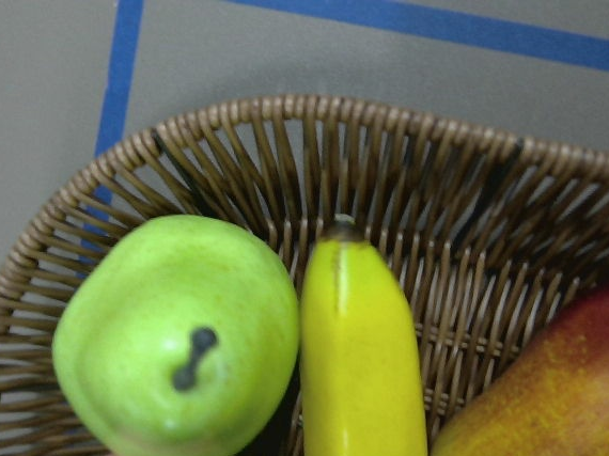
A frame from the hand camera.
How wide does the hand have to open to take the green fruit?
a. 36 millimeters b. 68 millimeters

b. 68 millimeters

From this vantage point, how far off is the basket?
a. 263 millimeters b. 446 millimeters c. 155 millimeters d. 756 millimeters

c. 155 millimeters

